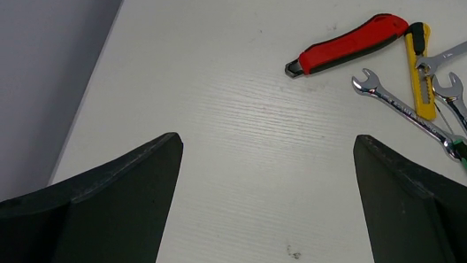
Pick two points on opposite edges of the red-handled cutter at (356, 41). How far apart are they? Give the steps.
Real size ≈ 15.8 cm
Edge pixels: (287, 74), (403, 20)
Size in the image = √((403 − 287)² + (74 − 20)²) = 128 px
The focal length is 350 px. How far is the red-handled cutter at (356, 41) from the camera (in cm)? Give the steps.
Distance from the camera = focal length × real size / size in the image = 350 × 15.8 / 128 = 43.2 cm
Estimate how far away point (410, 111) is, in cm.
40.1
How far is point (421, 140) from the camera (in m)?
0.39
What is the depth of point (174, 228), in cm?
36.9
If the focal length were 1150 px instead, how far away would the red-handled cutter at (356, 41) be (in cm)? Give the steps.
Distance from the camera = focal length × real size / size in the image = 1150 × 15.8 / 128 = 142.0 cm
